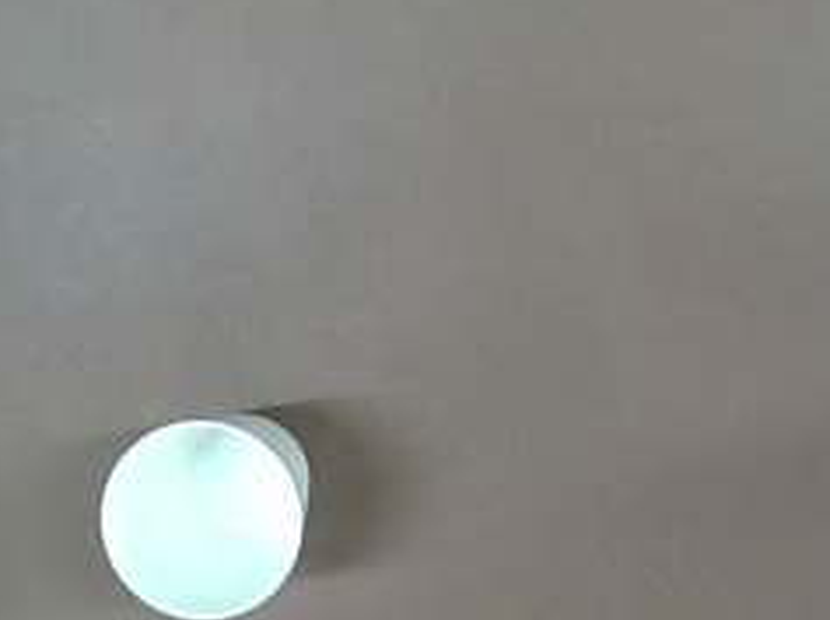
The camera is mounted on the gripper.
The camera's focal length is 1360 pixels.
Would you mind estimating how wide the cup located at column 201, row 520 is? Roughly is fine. 77mm
